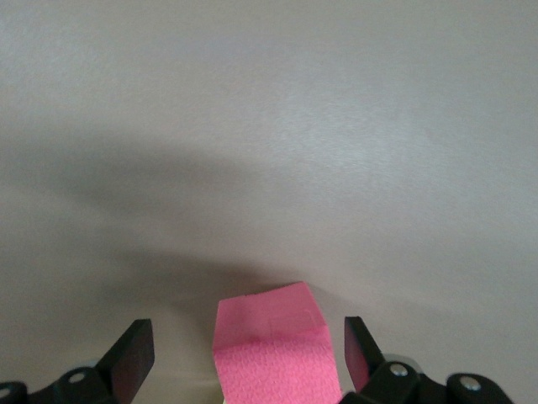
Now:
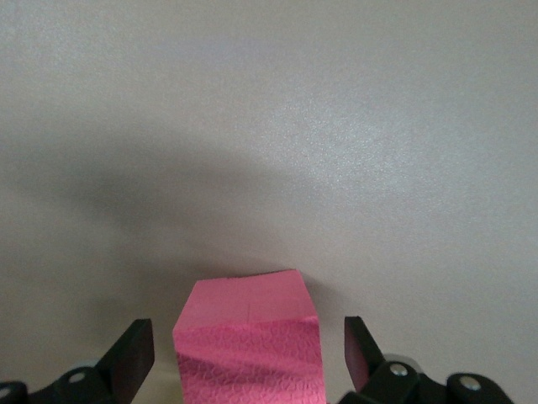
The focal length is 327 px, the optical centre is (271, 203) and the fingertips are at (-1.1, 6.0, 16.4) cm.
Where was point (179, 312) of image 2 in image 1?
[212, 330]
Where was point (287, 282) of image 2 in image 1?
[297, 295]
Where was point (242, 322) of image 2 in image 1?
[265, 336]
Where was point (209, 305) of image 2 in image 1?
[235, 322]
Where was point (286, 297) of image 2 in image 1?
[298, 309]
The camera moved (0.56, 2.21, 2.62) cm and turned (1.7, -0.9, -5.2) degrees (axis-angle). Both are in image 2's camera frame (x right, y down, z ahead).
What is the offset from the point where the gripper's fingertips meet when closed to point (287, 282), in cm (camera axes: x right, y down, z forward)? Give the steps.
Same point in image 1: (297, 295)
Lens distortion: small
With the camera's turn undone = (297, 295) rotated by (-1.7, 0.9, 5.2) degrees = (293, 308)
Shift in y = 308 - 282 = 26 px
Pixels from centre = 308 - 203 = 105 px
Depth = (focal length · move down - pixels from centre · move ahead) / shift = (327 · 2.21 - 105 · 2.62) / 26 = (722.67 - 275.1) / 26 = 447.57 / 26 = 17.2 cm
Right of the camera = (x - centre x) · depth / focal length = (287 - 271) · 17.2 / 327 = 0.8 cm
Down from the camera = (y - centre y) · depth / focal length = (282 - 203) · 17.2 / 327 = 4.2 cm
Offset = (right, down, depth) - fingertips = (0.8, 4.2, 17.2) - (-1.1, 6.0, 16.4) = (1.9, -1.8, 0.8) cm
Would the fingertips close on that exact spot? maybe
